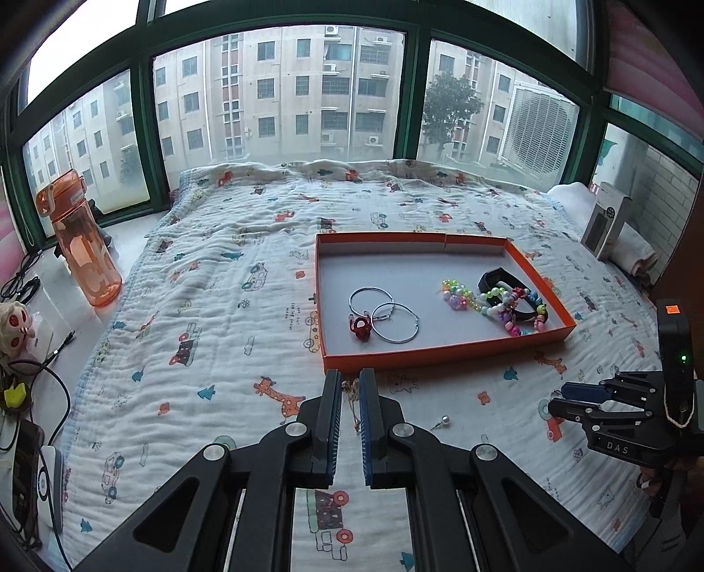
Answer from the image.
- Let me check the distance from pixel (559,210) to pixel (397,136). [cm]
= 50.4
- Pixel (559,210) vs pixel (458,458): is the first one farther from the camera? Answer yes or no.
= yes
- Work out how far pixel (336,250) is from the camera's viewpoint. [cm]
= 35.5
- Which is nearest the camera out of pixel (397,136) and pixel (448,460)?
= pixel (448,460)
